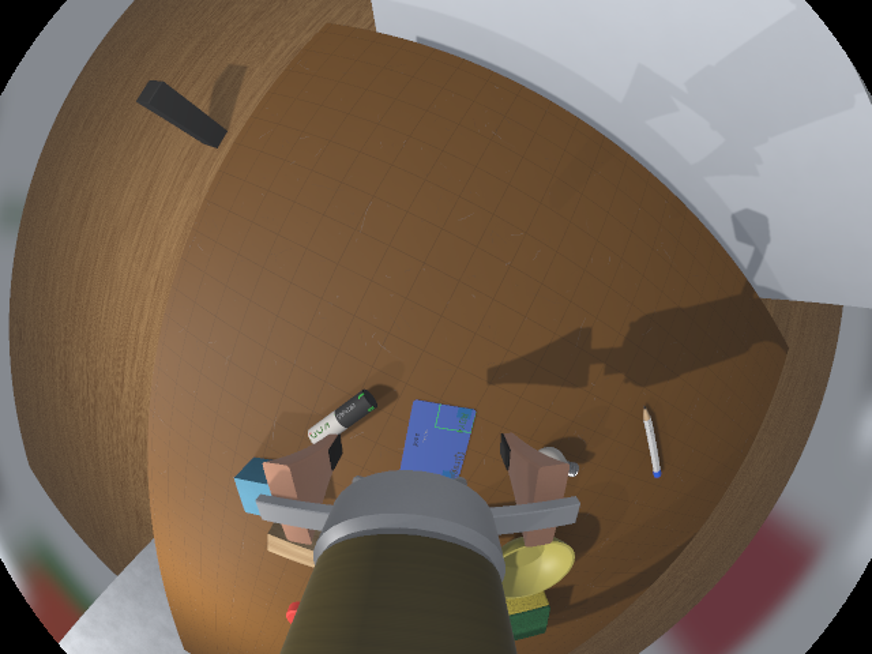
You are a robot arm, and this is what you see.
the bowl near column 534, row 567 left-right relation to gripper: right
sideways offset of the card near column 438, row 438 from fingertips: right 0.4 inches
the sponge near column 529, row 615 z distance from camera: 10.0 inches
nearer jaws the pencil near column 651, row 443 vs the battery near column 344, row 416: the battery
the bowl near column 534, row 567 forward distance from tips along the gripper's pointing direction: 3.1 inches
the card near column 438, row 438 depth from viewpoint: 9.9 inches
